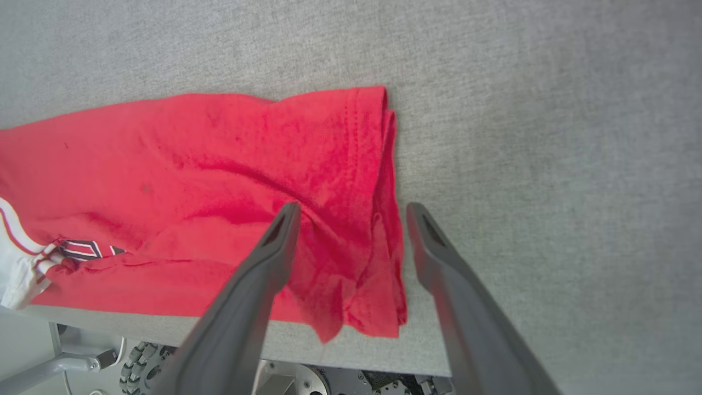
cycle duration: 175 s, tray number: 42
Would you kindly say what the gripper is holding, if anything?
Nothing, its jaws are open
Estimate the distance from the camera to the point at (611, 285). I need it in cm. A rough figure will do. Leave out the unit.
12
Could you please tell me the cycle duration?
175 s
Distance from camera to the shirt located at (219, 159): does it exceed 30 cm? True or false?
False.
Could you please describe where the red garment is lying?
The red garment is lying on a grey surface.
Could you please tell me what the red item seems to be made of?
Soft fabric
